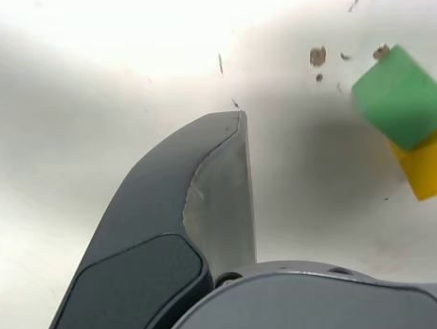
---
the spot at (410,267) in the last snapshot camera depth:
32.8 cm
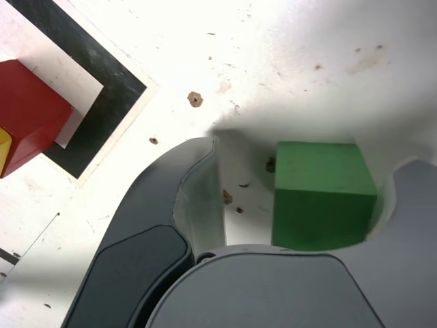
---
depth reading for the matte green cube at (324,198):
10.7 cm
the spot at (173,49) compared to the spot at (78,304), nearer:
The spot at (78,304)
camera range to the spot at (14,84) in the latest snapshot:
13.8 cm
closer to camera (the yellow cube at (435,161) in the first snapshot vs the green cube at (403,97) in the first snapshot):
The green cube
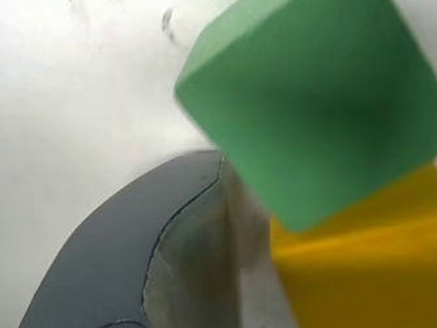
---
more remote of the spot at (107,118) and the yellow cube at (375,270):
The spot at (107,118)
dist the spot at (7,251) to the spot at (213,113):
10.9 cm
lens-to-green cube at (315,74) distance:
8.9 cm
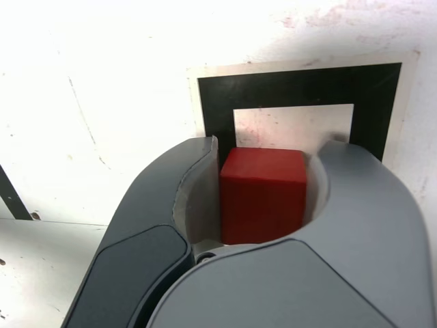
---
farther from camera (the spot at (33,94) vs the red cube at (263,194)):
The spot at (33,94)
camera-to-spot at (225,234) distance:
13.7 cm
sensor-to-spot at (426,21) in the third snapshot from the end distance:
10.0 cm
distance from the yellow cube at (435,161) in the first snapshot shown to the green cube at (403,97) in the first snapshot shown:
6.2 cm
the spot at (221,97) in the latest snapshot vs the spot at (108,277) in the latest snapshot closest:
The spot at (108,277) in the latest snapshot
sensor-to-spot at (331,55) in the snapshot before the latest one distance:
8.7 cm
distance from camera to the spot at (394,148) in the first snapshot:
24.3 cm
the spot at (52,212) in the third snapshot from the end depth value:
22.2 cm
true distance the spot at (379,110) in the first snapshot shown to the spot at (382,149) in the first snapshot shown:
6.9 cm
